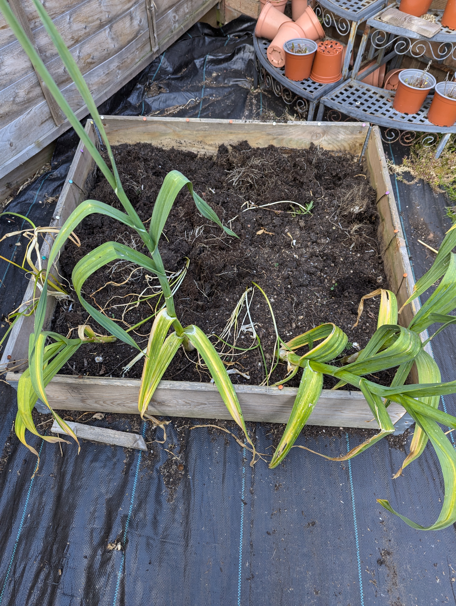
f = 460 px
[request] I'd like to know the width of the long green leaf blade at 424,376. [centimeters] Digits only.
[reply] 3
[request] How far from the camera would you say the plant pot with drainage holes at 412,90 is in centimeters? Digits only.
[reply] 149
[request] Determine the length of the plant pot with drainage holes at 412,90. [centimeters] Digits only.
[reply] 16
